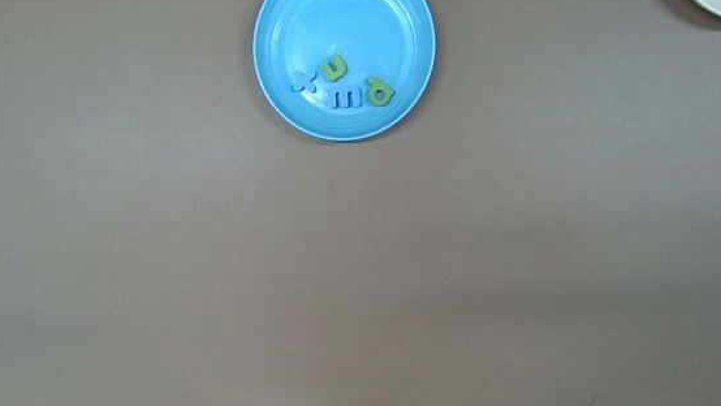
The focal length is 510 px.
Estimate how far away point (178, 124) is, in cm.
59.6
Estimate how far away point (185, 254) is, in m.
0.623
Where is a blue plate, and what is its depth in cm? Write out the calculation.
Location: (345, 38)
Edge pixels: (254, 45), (435, 45)
Apparent size = 435 - 254 = 181 px
Real size ≈ 19.8 cm
Depth = focal length · real size / apparent size = 510 · 19.8 / 181 = 55.8 cm
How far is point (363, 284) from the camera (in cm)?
61.9
